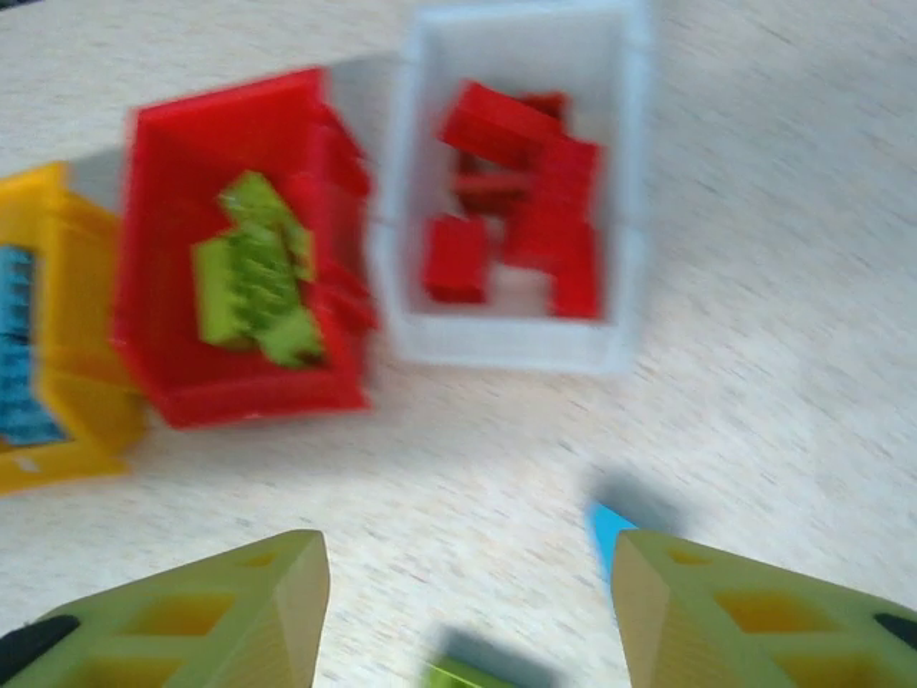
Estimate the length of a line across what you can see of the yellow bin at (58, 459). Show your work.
Physical size ≈ 16.4 cm
Opposite edges: (72, 194), (72, 478)
Size in the image = 478 - 194 = 284 px
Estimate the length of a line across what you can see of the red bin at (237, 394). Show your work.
Physical size ≈ 18.2 cm
Opposite edges: (233, 87), (248, 419)
Size in the image = √((248 - 233)² + (419 - 87)²) = 332 px
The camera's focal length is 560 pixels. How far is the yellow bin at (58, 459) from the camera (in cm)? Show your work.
Depth = focal length · physical size / size in the image = 560 · 16.4 / 284 = 32.3 cm
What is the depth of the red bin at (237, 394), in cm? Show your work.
Depth = focal length · physical size / size in the image = 560 · 18.2 / 332 = 30.7 cm
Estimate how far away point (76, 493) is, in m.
0.354
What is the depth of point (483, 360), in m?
0.285
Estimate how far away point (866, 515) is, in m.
0.259
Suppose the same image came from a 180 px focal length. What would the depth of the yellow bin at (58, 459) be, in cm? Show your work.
Depth = focal length · physical size / size in the image = 180 · 16.4 / 284 = 10.4 cm
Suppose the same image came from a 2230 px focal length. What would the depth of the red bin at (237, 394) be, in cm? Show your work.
Depth = focal length · physical size / size in the image = 2230 · 18.2 / 332 = 122.2 cm
